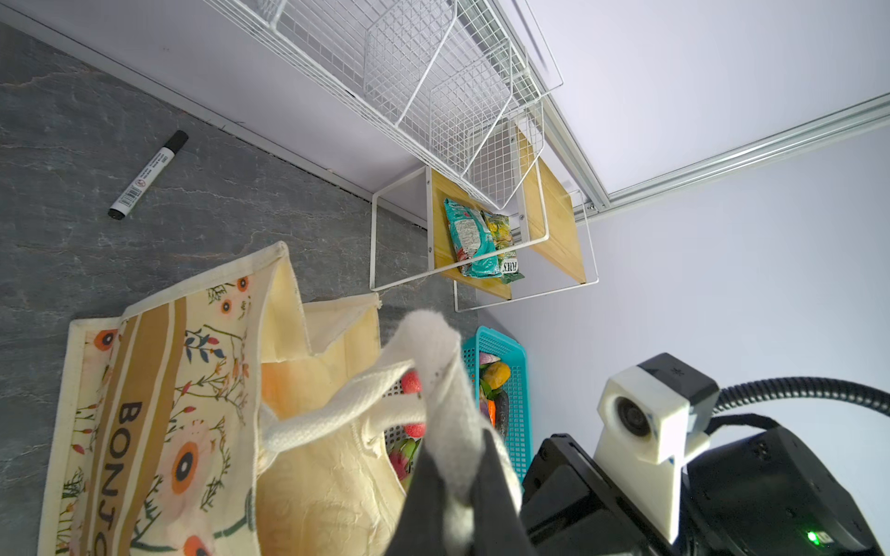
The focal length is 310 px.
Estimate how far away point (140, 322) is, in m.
0.275
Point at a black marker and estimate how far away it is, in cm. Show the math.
Pixel: (149, 173)
Edges: (112, 218), (186, 132)
Size in pixels = √((186 − 112)² + (218 − 132)²) = 113 px
Actual size ≈ 13.7 cm
Distance from the camera = focal length × actual size ÷ size in pixels = 310 × 13.7 ÷ 113 = 37.6 cm
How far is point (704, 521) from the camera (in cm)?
19.9
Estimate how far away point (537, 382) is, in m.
0.860
